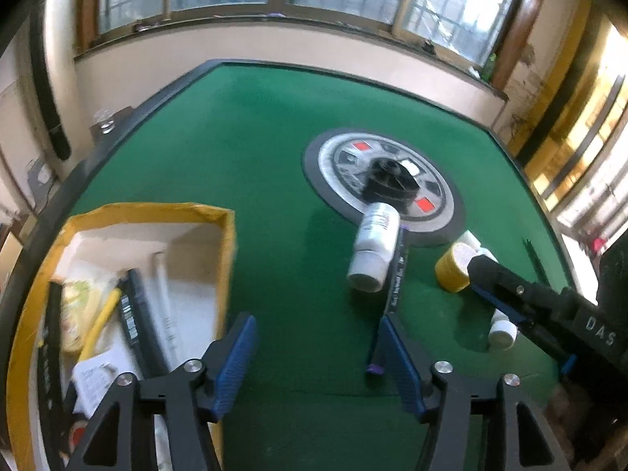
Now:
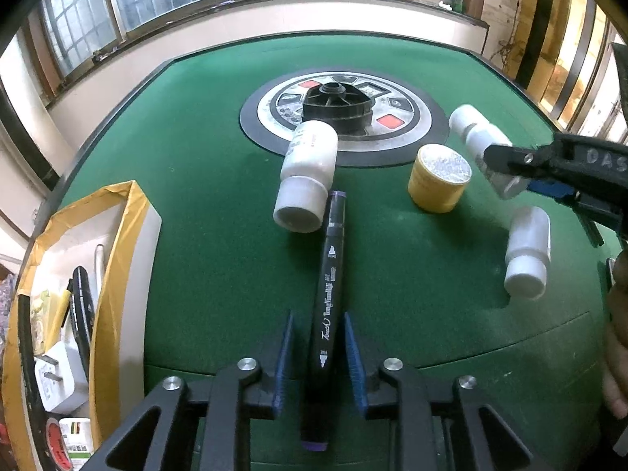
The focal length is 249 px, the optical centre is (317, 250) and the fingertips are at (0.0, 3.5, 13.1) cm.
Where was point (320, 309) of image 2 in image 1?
[382, 347]
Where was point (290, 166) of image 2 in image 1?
[366, 241]
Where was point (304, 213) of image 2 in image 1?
[372, 280]
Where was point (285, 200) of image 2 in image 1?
[360, 268]
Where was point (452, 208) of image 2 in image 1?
[462, 289]
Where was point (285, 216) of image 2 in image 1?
[357, 280]
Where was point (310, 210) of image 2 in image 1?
[378, 279]
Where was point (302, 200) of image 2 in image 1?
[374, 270]
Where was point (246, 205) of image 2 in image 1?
[312, 255]
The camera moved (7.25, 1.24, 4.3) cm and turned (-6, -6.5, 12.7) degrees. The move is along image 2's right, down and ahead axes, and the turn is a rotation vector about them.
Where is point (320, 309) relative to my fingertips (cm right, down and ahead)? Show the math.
Same point in image 1: (382, 347)
Lens distortion: too large to triangulate
Estimated depth ≈ 11.5 cm
Right of the camera = (x − centre x) × depth ÷ focal length = (320 − 317) × 11.5 ÷ 249 = 0.1 cm
Down from the camera = (y − centre y) × depth ÷ focal length = (309 − 250) × 11.5 ÷ 249 = 2.7 cm
From the fingertips = (right, down, depth) − fingertips = (0.1, 2.7, 11.5) − (0.0, 3.5, 13.1) = (0.1, -0.8, -1.6) cm
Would closing now pinch that exact spot? maybe
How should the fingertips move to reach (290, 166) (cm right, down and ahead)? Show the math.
Same point in image 1: (366, 241)
Lens distortion: small
With the camera's turn undone = (366, 241) rotated by (6, 6.5, -12.7) degrees = (390, 200)
Parallax in x = 390 − 290 = 100 px
Pixels from centre = 390 − 317 = 73 px
Depth = (focal length × move right − pixels from centre × move ahead) ÷ parallax = (249 × 7.25 − 73 × 4.3) ÷ 100 = (1805.25 − 313.9) ÷ 100 = 1491.35 ÷ 100 = 14.9 cm
Right of the camera ≈ -1.7 cm
Down from the camera ≈ -5.3 cm
From the fingertips = (right, down, depth) − fingertips = (-1.7, -5.3, 14.9) − (0.0, 3.5, 13.1) = (-1.7, -8.8, 1.8) cm
Would closing now pinch that exact spot? no
